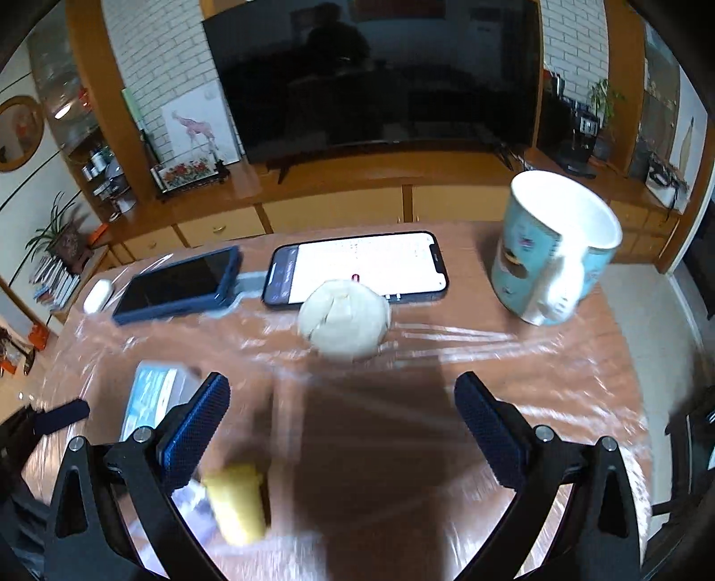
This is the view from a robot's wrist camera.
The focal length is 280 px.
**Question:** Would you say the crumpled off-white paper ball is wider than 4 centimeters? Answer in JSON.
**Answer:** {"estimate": true}

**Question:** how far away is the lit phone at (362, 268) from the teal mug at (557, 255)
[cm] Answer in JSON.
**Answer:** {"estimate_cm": 14.2}

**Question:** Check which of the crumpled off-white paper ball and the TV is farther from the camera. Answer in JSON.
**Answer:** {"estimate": "TV"}

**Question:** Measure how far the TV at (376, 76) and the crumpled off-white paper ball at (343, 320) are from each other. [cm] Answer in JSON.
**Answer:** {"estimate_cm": 99.6}

